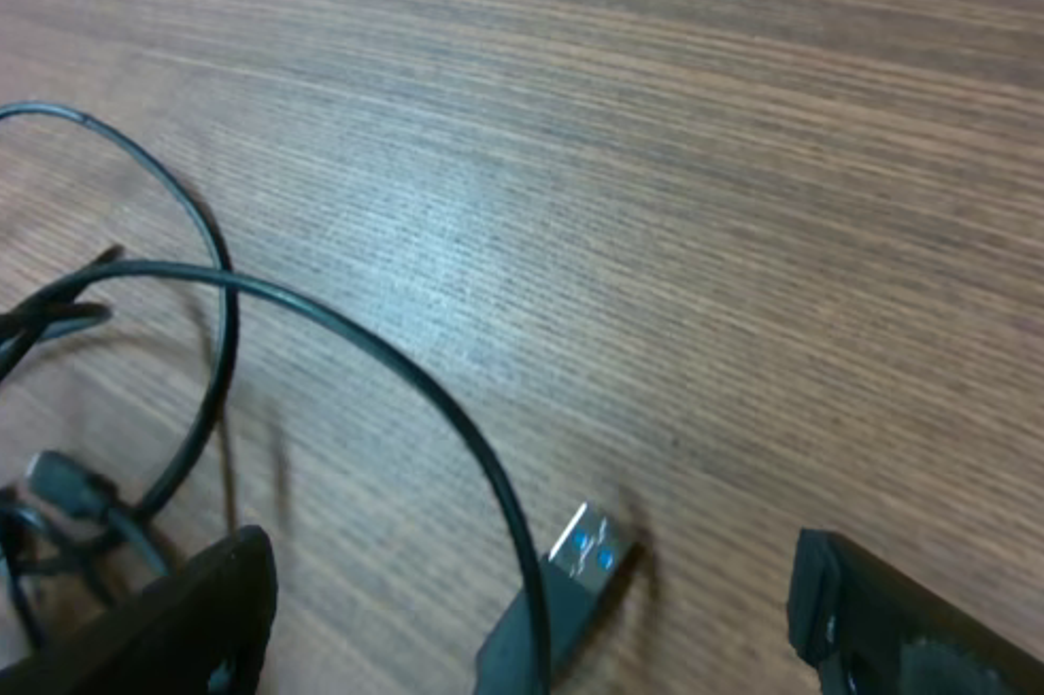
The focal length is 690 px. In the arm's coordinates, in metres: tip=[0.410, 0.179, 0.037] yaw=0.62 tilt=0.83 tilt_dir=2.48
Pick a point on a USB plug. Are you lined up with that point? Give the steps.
USB plug: pixel (585, 560)
Going straight down, the gripper lands at: (610, 564)
Gap right in the image ≈ -0.004 m
Gap up in the image ≈ 0.001 m
Image right, in the arm's axes = (cos(yaw), sin(yaw)) = (cos(0.62), sin(0.62)) = (0.814, 0.581)
Image up, in the arm's axes = (-sin(yaw), cos(yaw)) = (-0.581, 0.814)
Move = gap right * image right + gap up * image up = -0.004 * (0.814, 0.581) + 0.001 * (-0.581, 0.814) = (-0.004, -0.002) m
Target = tip + move = (0.410, 0.179) + (-0.004, -0.002) = (0.406, 0.177) m
Distance to move = sqrt((-0.004)^2 + (-0.002)^2) = 0.004 m
Lined up (within 0.02 m)? 0.004 < 0.02, so yes
